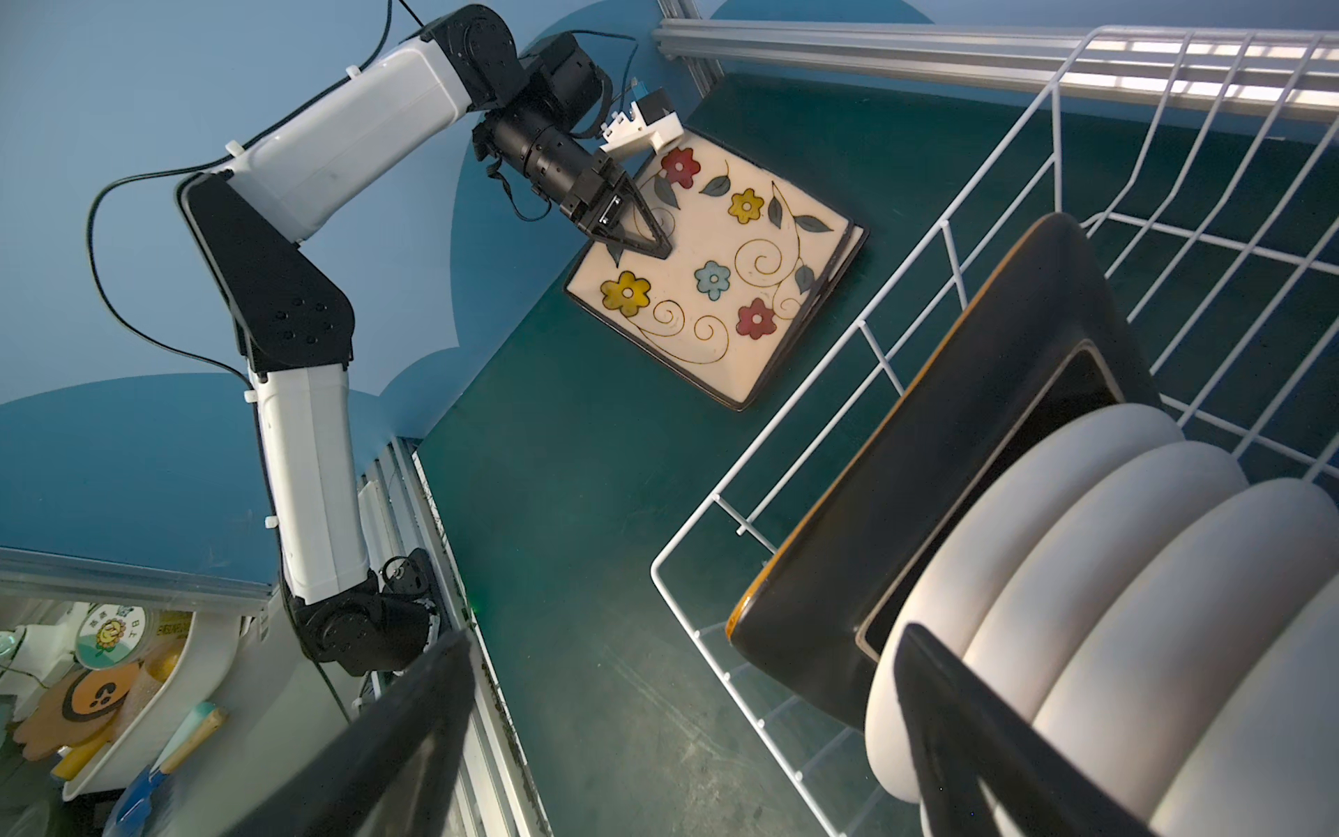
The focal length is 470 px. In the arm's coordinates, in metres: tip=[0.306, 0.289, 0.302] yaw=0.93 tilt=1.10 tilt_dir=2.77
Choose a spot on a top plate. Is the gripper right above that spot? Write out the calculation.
Top plate: at (724, 290)
Going straight down, the gripper lands at: (802, 670)
Error right in the image ≈ -0.060 m
Error up in the image ≈ 0.311 m
Image right, in the arm's axes = (cos(yaw), sin(yaw)) = (cos(0.93), sin(0.93)) = (0.598, 0.802)
Image up, in the arm's axes = (-sin(yaw), cos(yaw)) = (-0.802, 0.598)
Move = error right * image right + error up * image up = -0.060 * (0.598, 0.802) + 0.311 * (-0.802, 0.598) = (-0.285, 0.138) m
Goal = tip + move = (0.306, 0.289) + (-0.285, 0.138) = (0.021, 0.427) m
Length of the move = sqrt((-0.285)^2 + 0.138^2) = 0.317 m
Lined up (within 0.02 m)? 0.317 >= 0.02, so no
